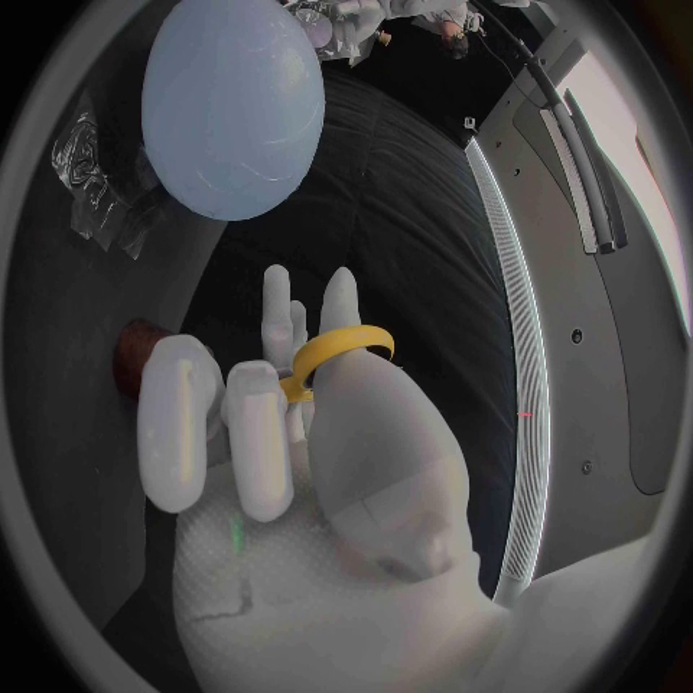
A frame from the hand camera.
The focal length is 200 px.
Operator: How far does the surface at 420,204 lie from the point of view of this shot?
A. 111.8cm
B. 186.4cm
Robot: A. 111.8cm
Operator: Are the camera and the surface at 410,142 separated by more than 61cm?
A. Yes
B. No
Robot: A. Yes
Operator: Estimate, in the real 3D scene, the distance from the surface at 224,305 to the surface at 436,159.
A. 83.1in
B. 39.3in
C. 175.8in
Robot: A. 83.1in
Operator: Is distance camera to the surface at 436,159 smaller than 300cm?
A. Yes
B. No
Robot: A. Yes
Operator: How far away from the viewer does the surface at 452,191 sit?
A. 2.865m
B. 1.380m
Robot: B. 1.380m
